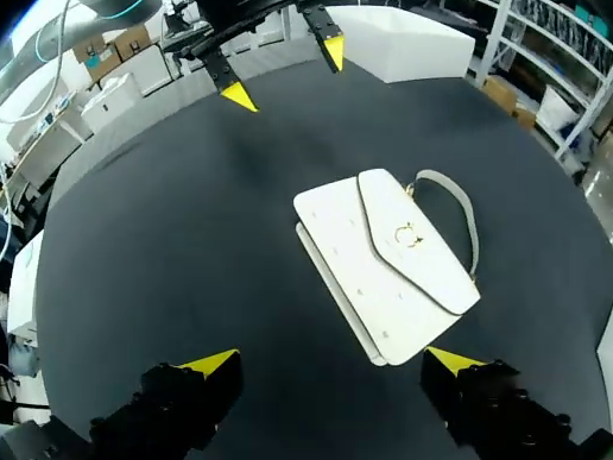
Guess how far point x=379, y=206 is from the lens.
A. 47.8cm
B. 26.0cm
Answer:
B. 26.0cm
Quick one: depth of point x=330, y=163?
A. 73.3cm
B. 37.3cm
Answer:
B. 37.3cm
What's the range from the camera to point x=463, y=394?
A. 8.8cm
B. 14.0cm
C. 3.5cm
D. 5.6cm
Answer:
D. 5.6cm
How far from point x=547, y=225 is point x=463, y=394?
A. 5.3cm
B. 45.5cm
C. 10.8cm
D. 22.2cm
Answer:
B. 45.5cm
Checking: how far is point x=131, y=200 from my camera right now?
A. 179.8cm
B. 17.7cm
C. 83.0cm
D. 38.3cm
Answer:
D. 38.3cm
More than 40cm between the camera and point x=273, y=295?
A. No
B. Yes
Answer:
A. No
